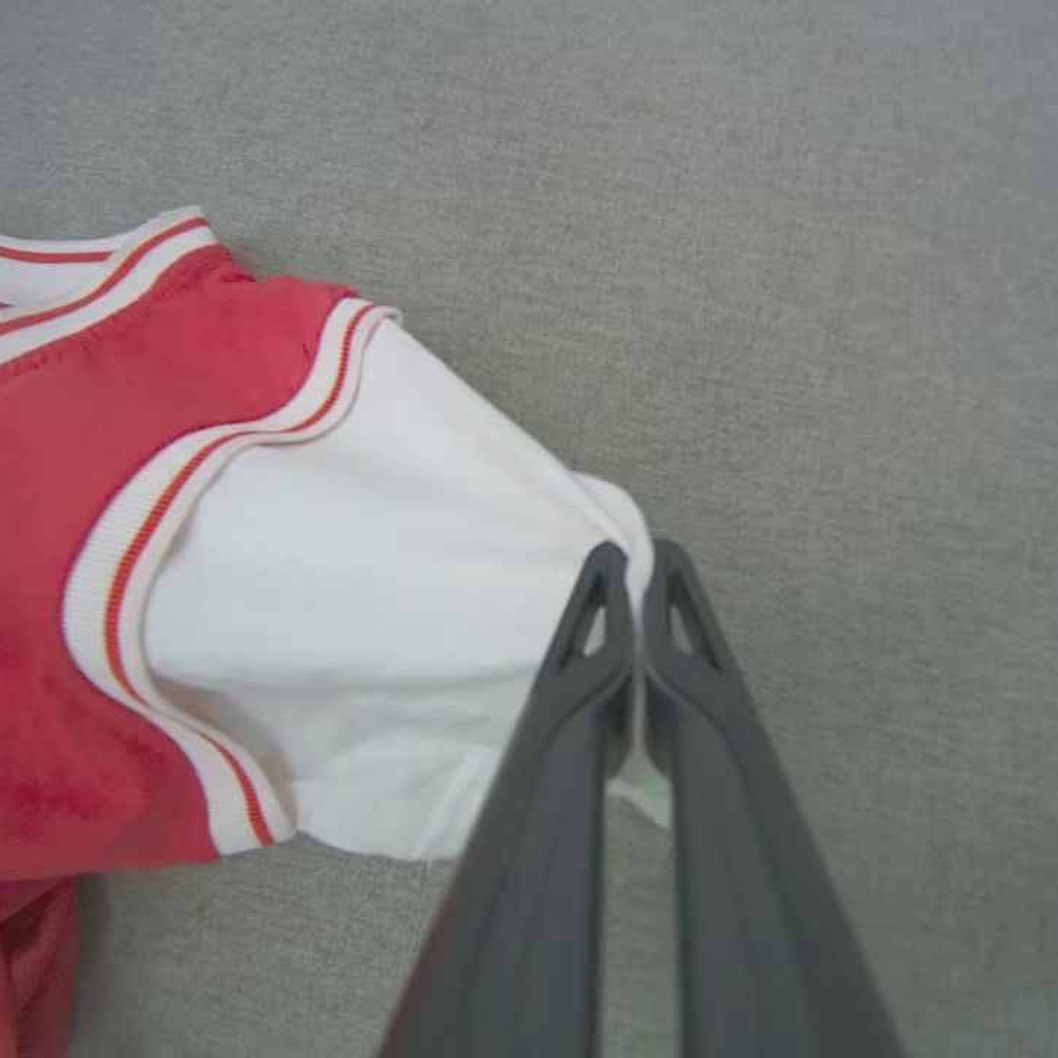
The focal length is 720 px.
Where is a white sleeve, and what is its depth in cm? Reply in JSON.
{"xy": [368, 575], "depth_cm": 13.3}
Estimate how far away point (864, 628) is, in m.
0.188
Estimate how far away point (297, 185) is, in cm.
22.8
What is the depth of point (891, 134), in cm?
23.9
